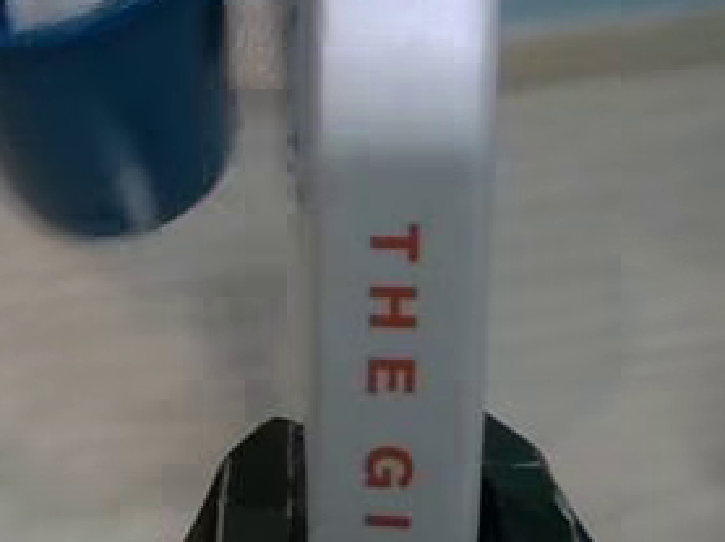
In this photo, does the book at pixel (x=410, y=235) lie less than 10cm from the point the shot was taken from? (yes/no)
Yes.
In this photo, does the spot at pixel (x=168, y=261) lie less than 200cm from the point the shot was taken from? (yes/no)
Yes.
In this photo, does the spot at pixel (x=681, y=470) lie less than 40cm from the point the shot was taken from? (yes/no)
No.
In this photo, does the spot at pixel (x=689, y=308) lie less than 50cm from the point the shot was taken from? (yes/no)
No.
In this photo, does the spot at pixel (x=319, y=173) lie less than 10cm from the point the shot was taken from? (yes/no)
Yes.
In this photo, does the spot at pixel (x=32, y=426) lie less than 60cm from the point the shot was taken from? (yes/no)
No.
